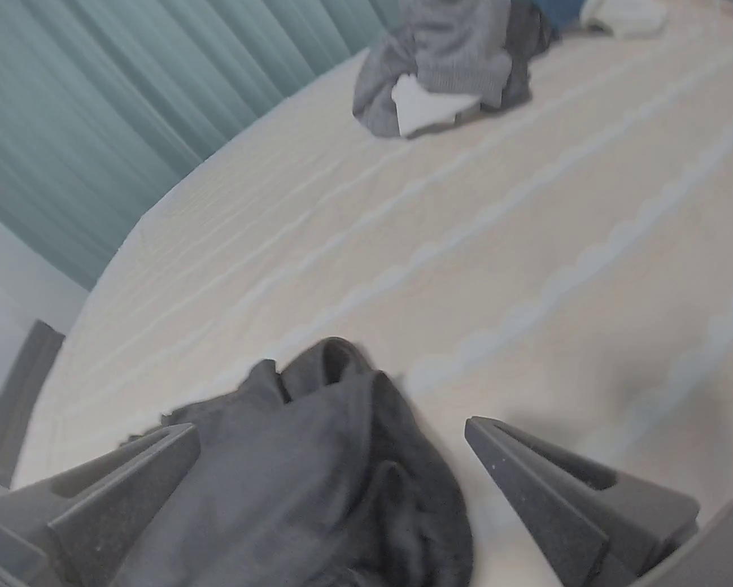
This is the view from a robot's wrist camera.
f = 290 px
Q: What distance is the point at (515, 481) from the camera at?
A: About 6.9 centimeters
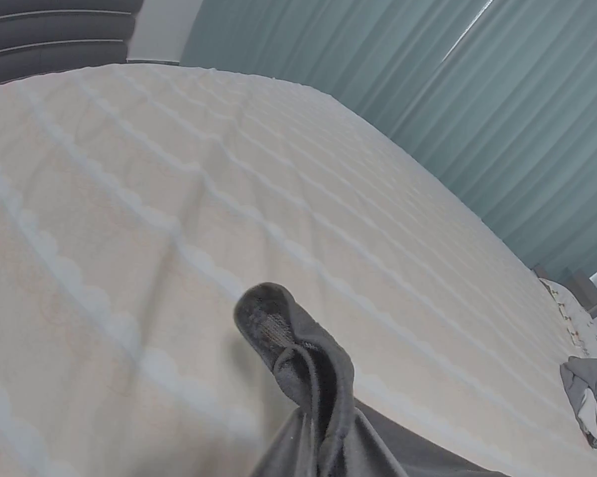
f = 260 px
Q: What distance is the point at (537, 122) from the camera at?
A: About 100.4 centimeters
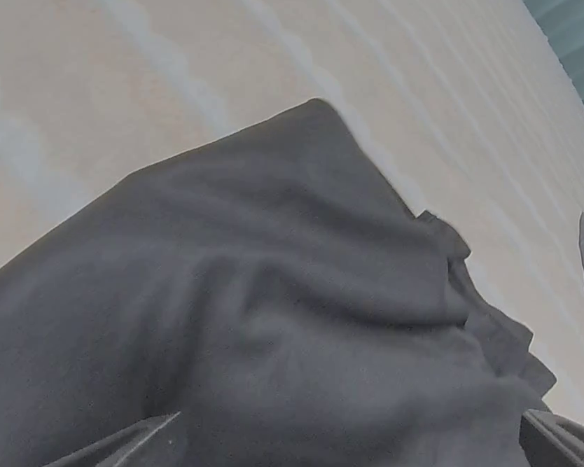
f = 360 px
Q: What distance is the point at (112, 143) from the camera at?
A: About 13.3 centimeters
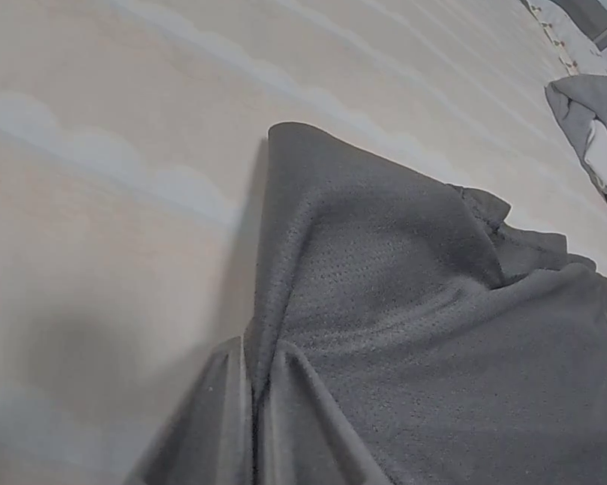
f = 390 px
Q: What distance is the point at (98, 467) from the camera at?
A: About 8.1 centimeters
